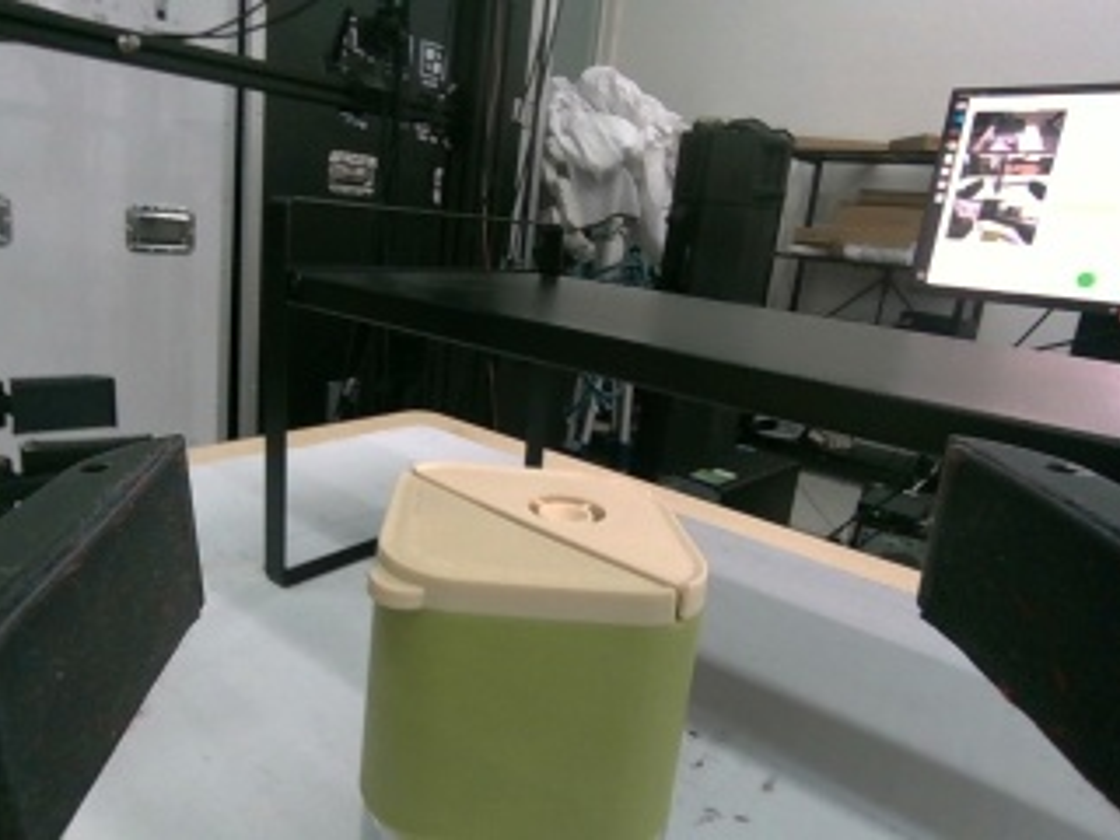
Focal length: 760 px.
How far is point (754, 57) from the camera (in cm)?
306.3
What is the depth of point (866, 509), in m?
1.52
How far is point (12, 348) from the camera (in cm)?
156.4
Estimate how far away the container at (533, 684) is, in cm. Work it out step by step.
True span ≈ 5.5 cm
Edges: (369, 648), (694, 661)
Span in pixels = √((694 - 369)² + (661 - 648)²) = 325 px
Distance from the camera = focal length × true span / span in pixels = 760 × 5.5 / 325 = 12.9 cm
